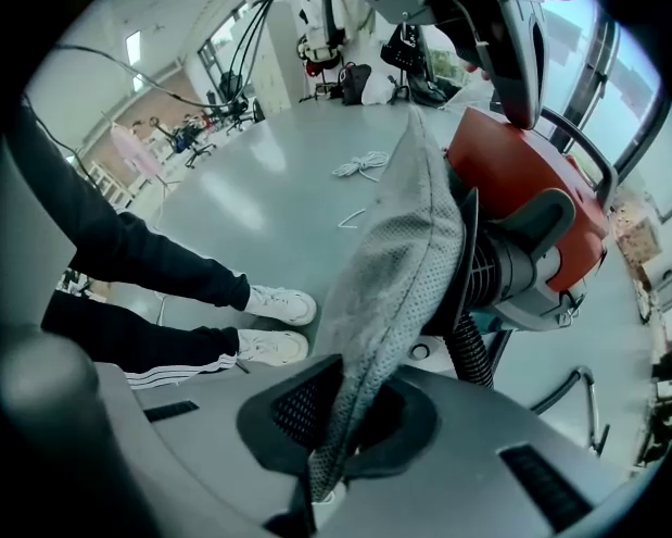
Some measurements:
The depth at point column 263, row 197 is 74.3 cm.
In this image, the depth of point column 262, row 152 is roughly 99.7 cm.
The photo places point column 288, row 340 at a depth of 41.0 cm.
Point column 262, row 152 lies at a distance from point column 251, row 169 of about 21.4 cm.
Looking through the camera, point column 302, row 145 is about 94.0 cm away.
